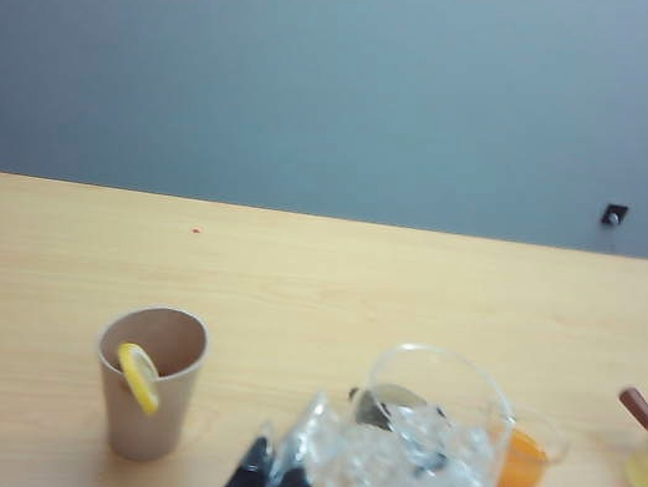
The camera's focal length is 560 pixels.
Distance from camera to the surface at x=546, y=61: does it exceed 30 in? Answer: Yes.
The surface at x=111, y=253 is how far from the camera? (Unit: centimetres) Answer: 63.0 cm.
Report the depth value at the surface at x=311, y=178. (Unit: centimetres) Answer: 155.8 cm.
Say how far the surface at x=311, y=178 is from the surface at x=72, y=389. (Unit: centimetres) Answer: 114.9 cm.
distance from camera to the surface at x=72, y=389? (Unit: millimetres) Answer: 461 mm.
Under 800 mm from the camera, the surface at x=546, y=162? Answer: No.
